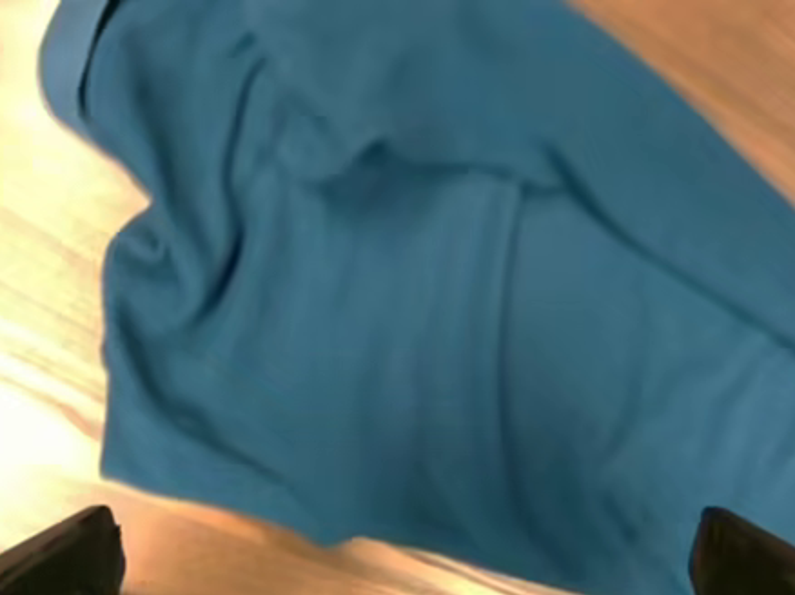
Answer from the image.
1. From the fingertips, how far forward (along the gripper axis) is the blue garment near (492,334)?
Around 29.3 centimeters.
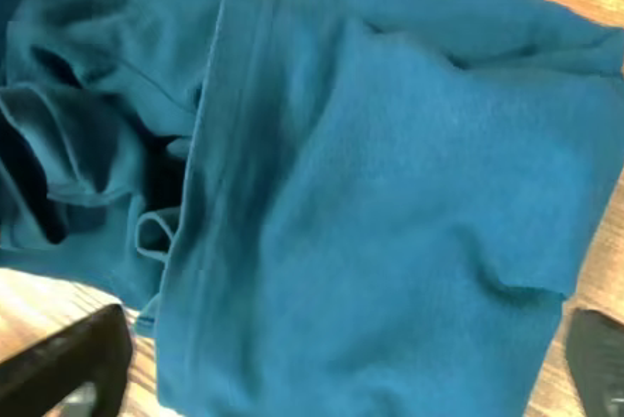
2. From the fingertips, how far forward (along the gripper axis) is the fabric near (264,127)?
Around 12.8 centimeters.
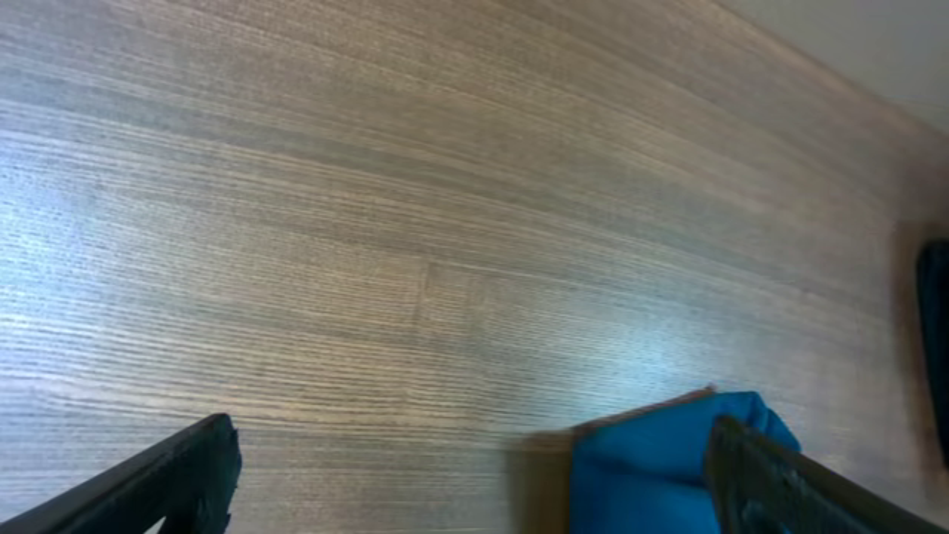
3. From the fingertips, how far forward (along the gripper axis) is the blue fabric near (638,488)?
Around 13.3 centimeters.
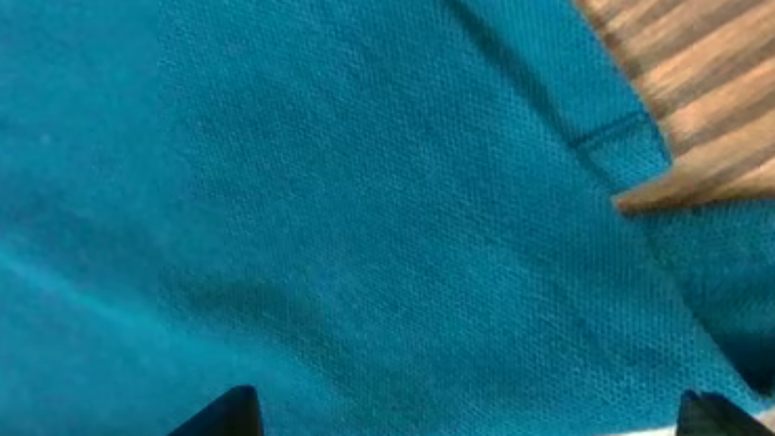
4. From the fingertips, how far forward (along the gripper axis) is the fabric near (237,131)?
Around 5.7 centimeters.
